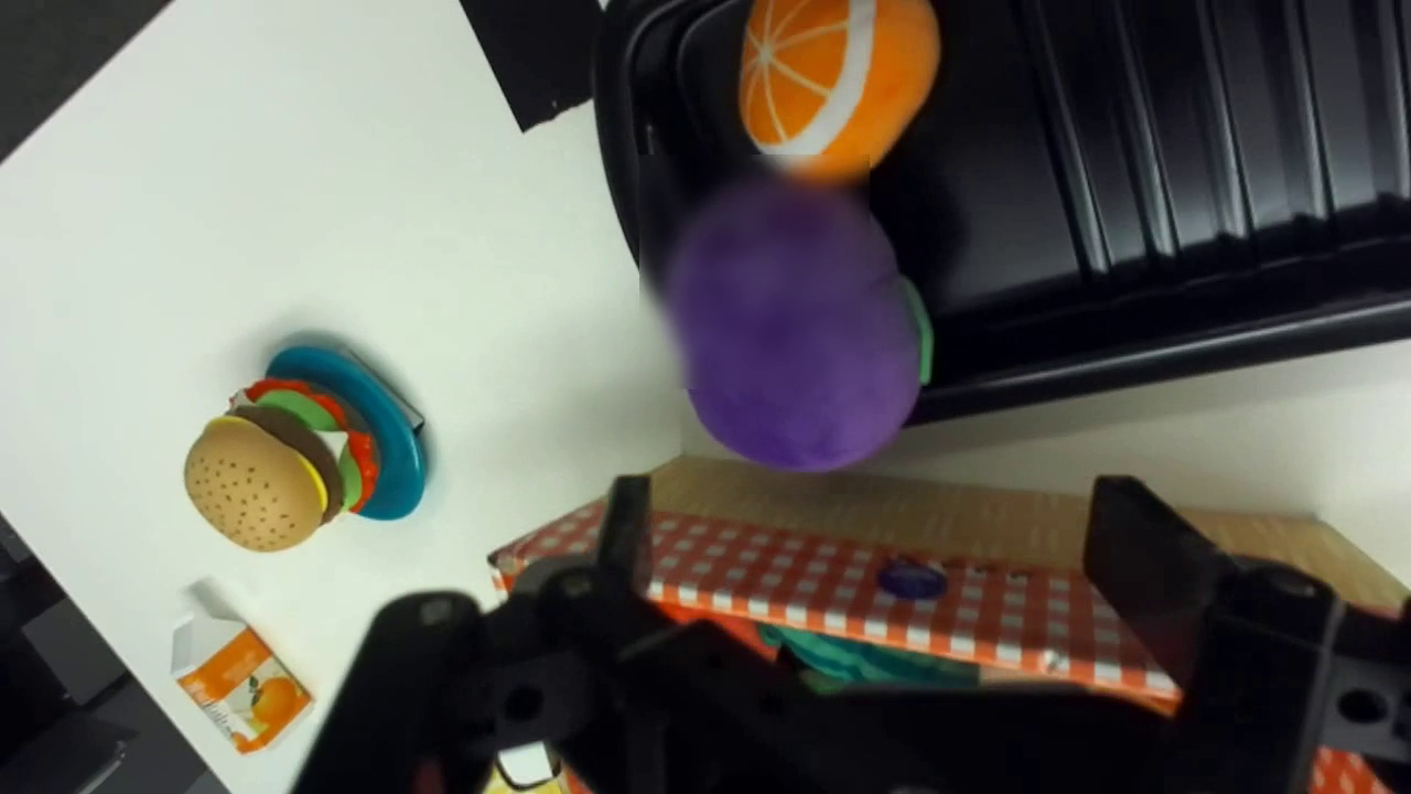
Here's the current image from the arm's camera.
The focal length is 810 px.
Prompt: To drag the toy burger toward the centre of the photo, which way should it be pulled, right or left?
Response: right

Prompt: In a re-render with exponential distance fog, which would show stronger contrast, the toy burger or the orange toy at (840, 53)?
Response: the orange toy

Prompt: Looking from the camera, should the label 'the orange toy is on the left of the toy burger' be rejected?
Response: yes

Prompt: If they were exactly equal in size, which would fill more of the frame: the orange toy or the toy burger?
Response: the orange toy

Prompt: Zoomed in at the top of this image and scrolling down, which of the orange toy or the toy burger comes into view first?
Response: the orange toy

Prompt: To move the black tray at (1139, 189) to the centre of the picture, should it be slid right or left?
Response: left

